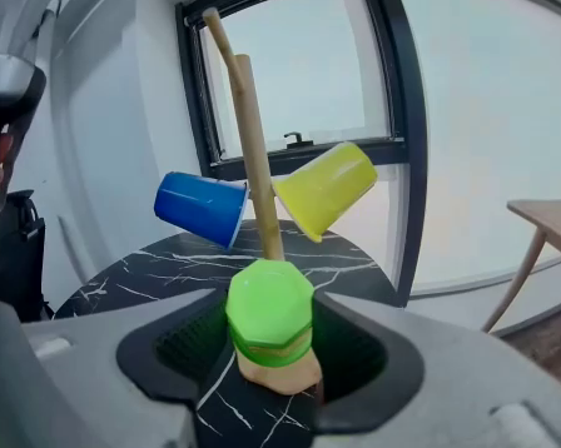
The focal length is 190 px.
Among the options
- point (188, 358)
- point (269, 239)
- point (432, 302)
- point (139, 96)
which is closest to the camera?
point (188, 358)

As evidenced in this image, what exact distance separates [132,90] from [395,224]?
1257 mm

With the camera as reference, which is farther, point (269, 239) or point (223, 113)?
point (223, 113)

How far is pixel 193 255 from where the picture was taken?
0.52 metres

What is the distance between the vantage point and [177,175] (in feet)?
0.51

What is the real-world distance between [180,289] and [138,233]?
1.999 ft

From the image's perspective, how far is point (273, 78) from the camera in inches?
26.99

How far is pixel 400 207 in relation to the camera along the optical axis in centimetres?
78.3

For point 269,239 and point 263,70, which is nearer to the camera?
point 269,239

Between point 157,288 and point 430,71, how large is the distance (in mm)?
1184

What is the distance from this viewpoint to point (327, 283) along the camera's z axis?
0.35 m

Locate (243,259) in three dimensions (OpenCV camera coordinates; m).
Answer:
(-0.093, 0.092, 0.475)

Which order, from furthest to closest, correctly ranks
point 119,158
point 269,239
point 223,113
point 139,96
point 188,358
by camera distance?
point 223,113 → point 119,158 → point 139,96 → point 269,239 → point 188,358

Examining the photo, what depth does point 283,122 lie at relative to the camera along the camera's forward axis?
77.2 centimetres

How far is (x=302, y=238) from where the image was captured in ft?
1.73

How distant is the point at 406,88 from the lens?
0.51 m

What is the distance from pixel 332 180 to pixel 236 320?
120 mm

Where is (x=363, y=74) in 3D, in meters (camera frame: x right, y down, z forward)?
(0.357, -0.605, 0.604)

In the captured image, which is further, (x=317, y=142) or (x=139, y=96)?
(x=317, y=142)

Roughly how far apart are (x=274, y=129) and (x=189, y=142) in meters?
0.40

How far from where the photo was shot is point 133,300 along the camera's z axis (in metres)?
0.36

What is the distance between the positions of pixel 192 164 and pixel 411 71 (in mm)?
970

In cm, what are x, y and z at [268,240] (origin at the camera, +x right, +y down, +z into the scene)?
(-1.1, 1.6, 18.3)
